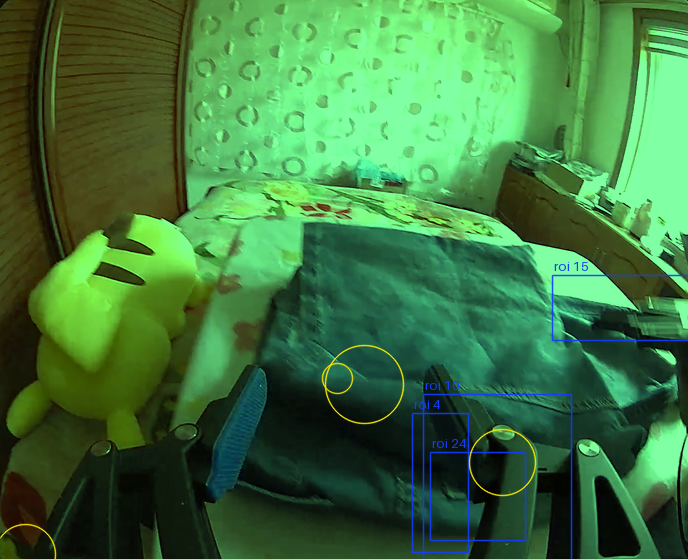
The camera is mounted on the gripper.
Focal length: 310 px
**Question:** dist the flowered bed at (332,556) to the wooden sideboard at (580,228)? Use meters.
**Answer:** roughly 1.83 m

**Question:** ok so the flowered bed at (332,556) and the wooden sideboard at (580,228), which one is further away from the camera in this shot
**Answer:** the wooden sideboard

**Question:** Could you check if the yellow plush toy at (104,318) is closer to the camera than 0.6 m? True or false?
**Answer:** true

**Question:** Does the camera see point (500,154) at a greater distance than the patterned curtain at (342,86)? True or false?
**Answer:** true

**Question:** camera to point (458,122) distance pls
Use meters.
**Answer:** roughly 1.79 m

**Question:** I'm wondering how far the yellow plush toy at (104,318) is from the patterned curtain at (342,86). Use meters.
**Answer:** roughly 1.85 m

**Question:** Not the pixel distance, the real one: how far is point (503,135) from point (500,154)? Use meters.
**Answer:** roughly 0.15 m

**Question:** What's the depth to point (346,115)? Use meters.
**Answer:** roughly 1.77 m

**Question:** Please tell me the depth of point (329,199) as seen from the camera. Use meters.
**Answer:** roughly 1.26 m

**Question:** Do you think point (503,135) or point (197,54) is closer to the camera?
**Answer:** point (197,54)

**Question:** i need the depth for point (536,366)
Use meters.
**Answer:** roughly 0.19 m

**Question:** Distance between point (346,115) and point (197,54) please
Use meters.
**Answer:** roughly 1.05 m

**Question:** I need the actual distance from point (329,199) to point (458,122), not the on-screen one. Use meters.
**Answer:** roughly 1.20 m

